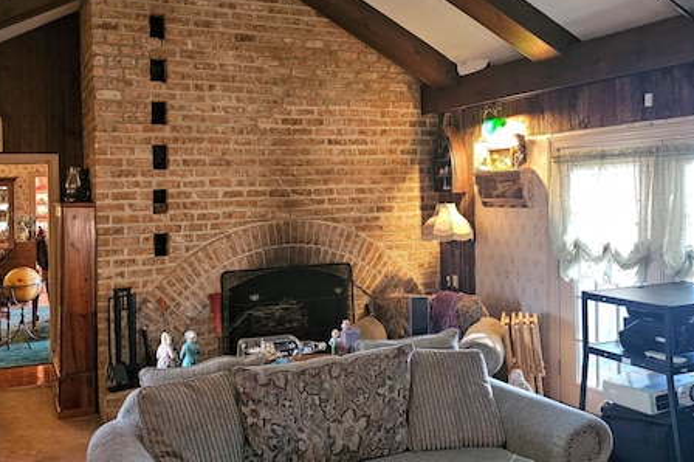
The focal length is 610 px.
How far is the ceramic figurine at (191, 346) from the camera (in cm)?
391.2
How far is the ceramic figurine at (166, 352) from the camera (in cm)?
407.8
